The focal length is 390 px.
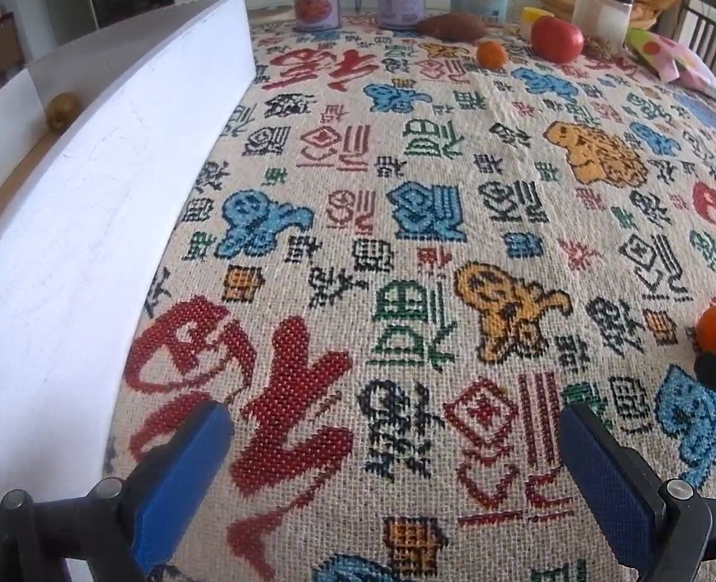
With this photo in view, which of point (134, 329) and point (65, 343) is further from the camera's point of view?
point (134, 329)

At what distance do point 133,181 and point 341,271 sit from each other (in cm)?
12.2

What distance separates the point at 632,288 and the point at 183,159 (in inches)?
11.29

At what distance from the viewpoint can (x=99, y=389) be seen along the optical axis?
0.490ft

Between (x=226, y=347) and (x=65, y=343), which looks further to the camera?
(x=226, y=347)

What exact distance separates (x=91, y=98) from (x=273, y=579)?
0.48 m

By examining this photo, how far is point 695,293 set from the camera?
6.96 inches

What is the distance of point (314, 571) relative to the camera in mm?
119

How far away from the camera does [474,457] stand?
142 mm

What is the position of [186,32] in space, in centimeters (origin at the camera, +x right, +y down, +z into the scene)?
(-11.8, -17.1, 20.3)

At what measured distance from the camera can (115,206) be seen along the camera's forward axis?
0.16m

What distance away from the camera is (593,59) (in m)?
0.40

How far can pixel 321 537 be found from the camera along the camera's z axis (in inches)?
5.02

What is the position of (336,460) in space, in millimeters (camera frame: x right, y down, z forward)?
(-9, 67, 146)

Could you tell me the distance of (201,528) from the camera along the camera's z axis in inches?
5.09

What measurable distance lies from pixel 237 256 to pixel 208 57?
0.17 meters

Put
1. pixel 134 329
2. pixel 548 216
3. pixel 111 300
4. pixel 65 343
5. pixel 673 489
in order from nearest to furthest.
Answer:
pixel 673 489, pixel 65 343, pixel 111 300, pixel 134 329, pixel 548 216

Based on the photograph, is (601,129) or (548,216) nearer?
(548,216)

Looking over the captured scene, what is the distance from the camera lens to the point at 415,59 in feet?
1.21

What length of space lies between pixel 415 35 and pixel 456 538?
513mm

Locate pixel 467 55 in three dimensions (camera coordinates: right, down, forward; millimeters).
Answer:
(119, -268, 377)

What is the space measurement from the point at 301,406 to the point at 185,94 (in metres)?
0.21

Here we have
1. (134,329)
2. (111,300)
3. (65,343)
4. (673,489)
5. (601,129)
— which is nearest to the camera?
(673,489)
